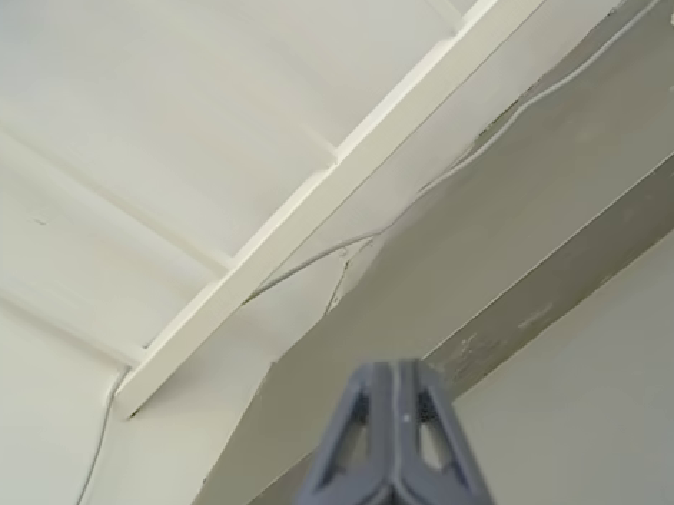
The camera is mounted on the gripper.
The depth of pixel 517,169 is 83.5cm.
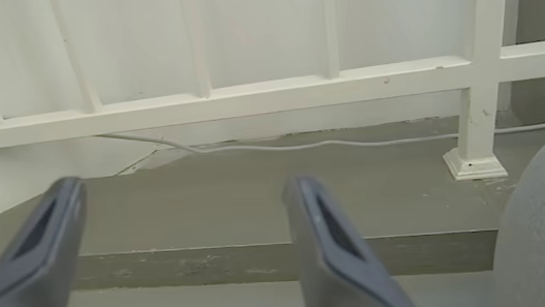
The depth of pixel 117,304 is 75.5cm.
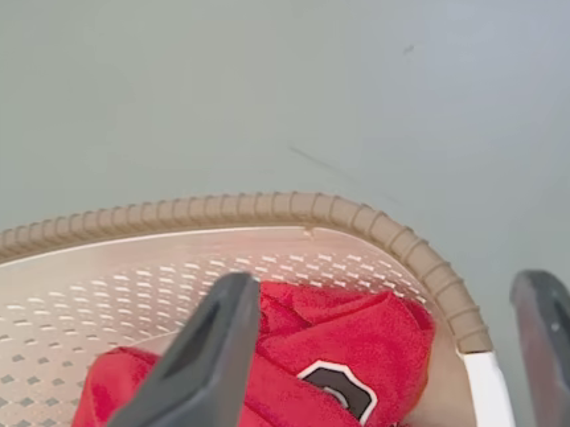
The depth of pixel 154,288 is 28.7cm.
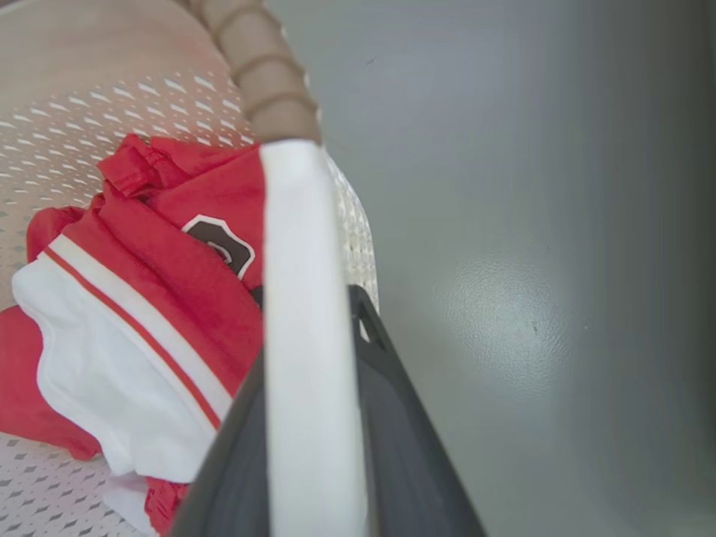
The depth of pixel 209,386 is 12.9cm.
